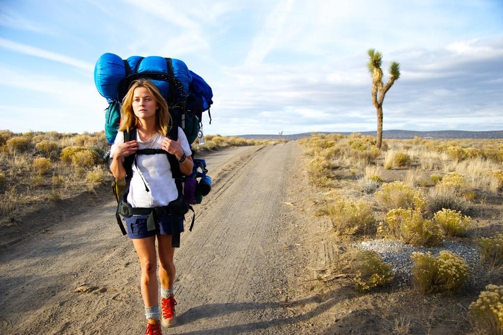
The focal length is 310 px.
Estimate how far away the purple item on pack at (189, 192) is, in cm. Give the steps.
Edge pixels: (190, 177), (188, 204)
Actual size ≈ 25.5 cm
Apparent size = sqrt((190 - 188)^2 + (204 - 177)^2) = 27 px
Depth = focal length * actual size / apparent size = 310 * 25.5 / 27 = 292.8 cm
